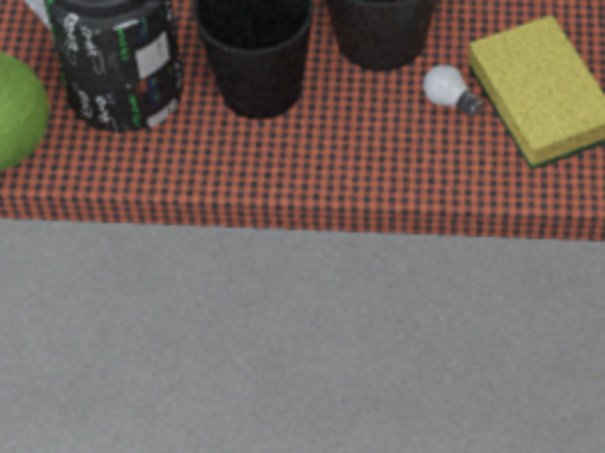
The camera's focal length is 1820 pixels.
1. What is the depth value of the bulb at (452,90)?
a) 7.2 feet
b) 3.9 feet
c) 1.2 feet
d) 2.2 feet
b
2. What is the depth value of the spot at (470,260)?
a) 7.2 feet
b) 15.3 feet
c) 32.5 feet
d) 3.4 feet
a
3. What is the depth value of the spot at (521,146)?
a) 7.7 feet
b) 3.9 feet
b
